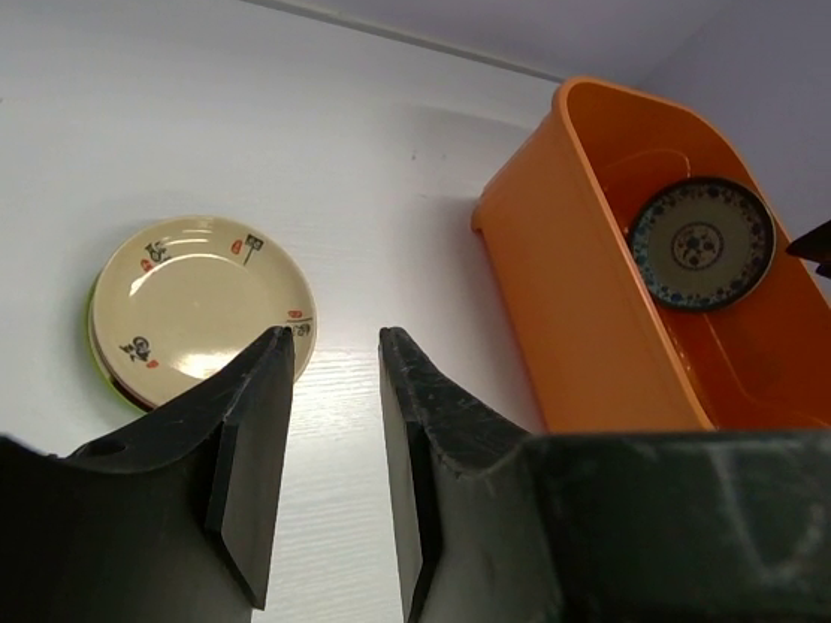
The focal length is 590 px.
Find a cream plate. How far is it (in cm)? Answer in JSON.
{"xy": [192, 287], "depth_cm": 42.1}
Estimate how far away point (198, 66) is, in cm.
55.4
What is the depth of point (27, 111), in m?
0.448
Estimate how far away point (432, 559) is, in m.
0.060
